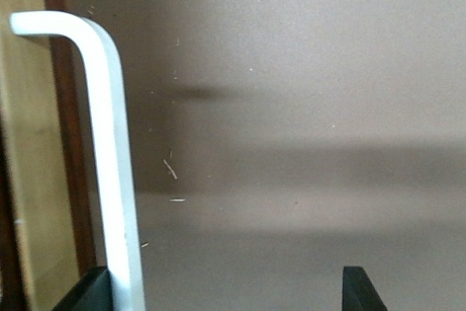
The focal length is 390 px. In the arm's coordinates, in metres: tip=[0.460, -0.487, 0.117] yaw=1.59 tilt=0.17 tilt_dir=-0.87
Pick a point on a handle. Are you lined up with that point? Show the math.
Handle: pixel (113, 164)
Going straight down, the gripper lands at: (260, 180)
Gap right in the image ~ -0.036 m
Gap up in the image ~ 0.054 m
Image right, in the arm's axes = (cos(yaw), sin(yaw)) = (cos(1.59), sin(1.59)) = (-0.019, 1.000)
Image up, in the arm's axes = (-sin(yaw), cos(yaw)) = (-1.000, -0.019)
Move = gap right * image right + gap up * image up = -0.036 * (-0.019, 1.000) + 0.054 * (-1.000, -0.019) = (-0.053, -0.037) m
Target = tip + move = (0.460, -0.487) + (-0.053, -0.037) = (0.407, -0.524) m
Length of the move = sqrt((-0.053)**2 + (-0.037)**2) = 0.065 m
Lined up (within 0.02 m)? 0.065 >= 0.02, so no
